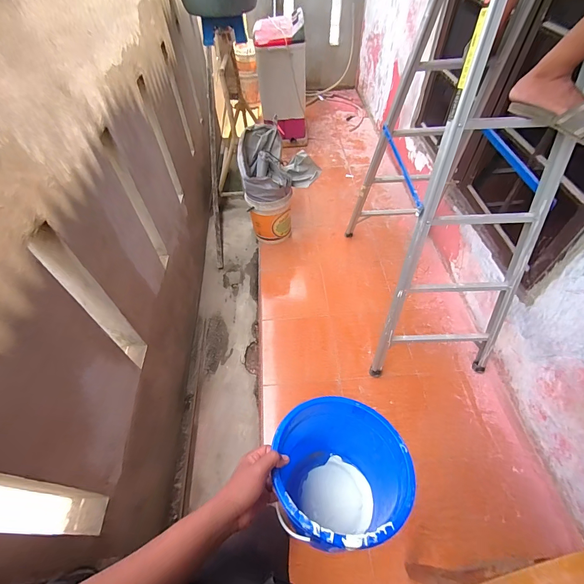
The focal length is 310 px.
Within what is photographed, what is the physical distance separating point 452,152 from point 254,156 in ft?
4.858

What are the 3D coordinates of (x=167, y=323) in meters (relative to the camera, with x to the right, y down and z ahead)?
(-0.595, 0.150, 1.468)

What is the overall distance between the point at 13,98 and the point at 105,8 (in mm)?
780

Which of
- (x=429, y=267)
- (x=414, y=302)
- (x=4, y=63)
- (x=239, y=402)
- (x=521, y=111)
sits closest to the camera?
(x=4, y=63)

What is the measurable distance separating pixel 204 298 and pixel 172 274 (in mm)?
539

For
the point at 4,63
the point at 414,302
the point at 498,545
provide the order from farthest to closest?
1. the point at 414,302
2. the point at 498,545
3. the point at 4,63

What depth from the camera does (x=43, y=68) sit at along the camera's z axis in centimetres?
78.0

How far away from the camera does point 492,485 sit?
1.358 meters

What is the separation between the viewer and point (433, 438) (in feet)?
4.860

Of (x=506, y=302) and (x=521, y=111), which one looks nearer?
(x=521, y=111)

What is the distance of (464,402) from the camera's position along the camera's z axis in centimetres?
158.3

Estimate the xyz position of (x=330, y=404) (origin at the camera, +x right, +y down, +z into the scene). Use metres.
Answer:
(0.074, 0.219, 0.602)

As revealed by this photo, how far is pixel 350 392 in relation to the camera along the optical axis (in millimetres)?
1611

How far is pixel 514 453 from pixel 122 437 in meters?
1.684

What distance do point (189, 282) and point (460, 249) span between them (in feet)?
5.659

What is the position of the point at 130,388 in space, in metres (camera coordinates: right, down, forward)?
(-0.558, 0.332, 1.054)

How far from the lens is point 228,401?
1658mm

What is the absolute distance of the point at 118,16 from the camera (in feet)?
4.116

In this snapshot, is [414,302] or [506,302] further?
[414,302]

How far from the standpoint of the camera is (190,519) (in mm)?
401

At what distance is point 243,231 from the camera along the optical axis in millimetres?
2538

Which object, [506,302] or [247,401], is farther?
[247,401]

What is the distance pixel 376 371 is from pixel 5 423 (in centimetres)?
145.0
